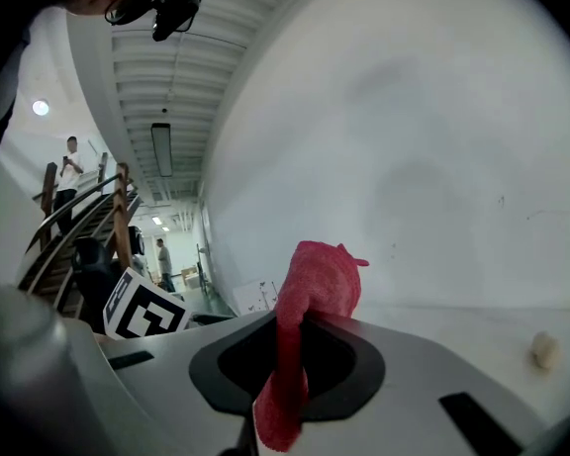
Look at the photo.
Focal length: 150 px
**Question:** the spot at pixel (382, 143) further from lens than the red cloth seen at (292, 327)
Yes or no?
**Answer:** yes

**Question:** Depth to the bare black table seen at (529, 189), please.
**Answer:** can't see any bare black table

